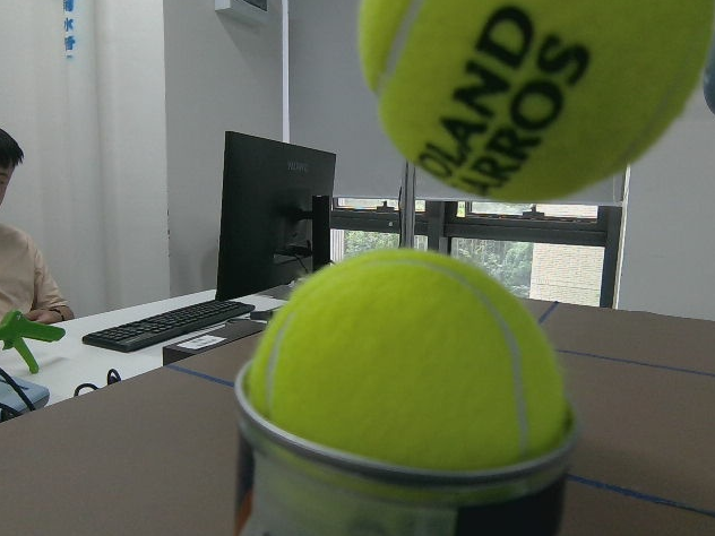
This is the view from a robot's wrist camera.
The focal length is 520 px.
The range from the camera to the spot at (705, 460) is 511 mm.
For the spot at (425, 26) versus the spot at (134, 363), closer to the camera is the spot at (425, 26).
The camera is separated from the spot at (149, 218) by 2315 mm.
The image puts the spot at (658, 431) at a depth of 572 mm.
